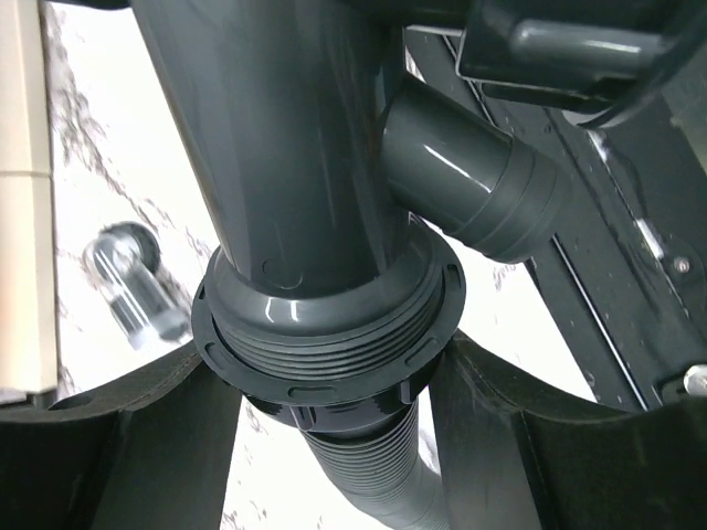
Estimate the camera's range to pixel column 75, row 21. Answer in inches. It's roughly 17.3 in from the lens.
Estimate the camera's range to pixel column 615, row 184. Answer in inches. It's roughly 14.4 in from the lens.
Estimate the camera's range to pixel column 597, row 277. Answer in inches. It's roughly 14.8 in from the lens.
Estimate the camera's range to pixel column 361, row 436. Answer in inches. It's roughly 5.1 in from the lens.
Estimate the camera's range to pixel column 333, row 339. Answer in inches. It's roughly 3.5 in from the lens.
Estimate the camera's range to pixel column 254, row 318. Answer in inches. It's roughly 3.6 in from the lens.
